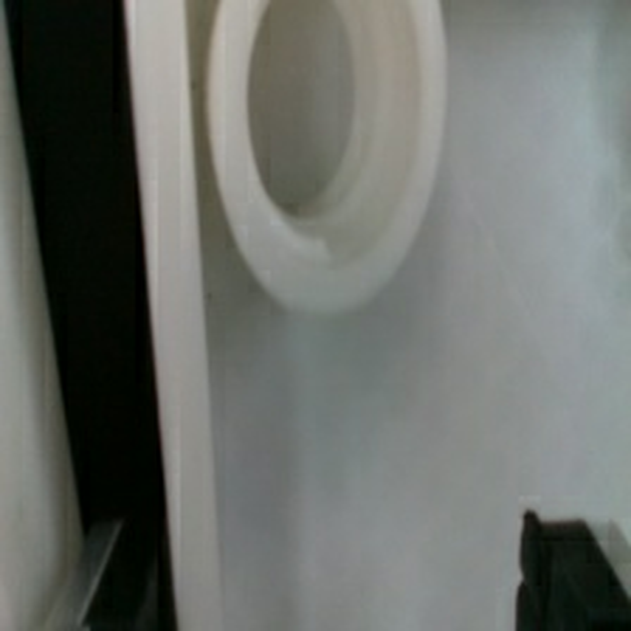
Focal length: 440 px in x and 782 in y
[request] Which sits in front relative to the camera, the round ringed socket located at (x=325, y=142) or the point at (x=235, y=170)? Tell me briefly.
[reply] The point at (x=235, y=170), it seems.
[request] How distant is the round ringed socket located at (x=325, y=142) from the square tabletop located at (x=423, y=423)? Tell me briefly.
[reply] About 2 inches.
[request] Has the square tabletop located at (x=423, y=423) got more than 1.9 inches of space between it and the camera?
[reply] yes
[request] Distance of the point at (x=528, y=218) from the lens? Answer in a sentence.
[reply] I'd estimate 4 inches.
[request] How far is the point at (x=314, y=564) from me, looking through this camera? Tell me briefly.
[reply] Approximately 4 inches.
[request] Depth reading at the point at (x=553, y=71)? Tell me briefly.
[reply] Roughly 4 inches.
[request] Is it the case that the point at (x=497, y=604) lies farther from the camera than the point at (x=364, y=271)?
[reply] yes
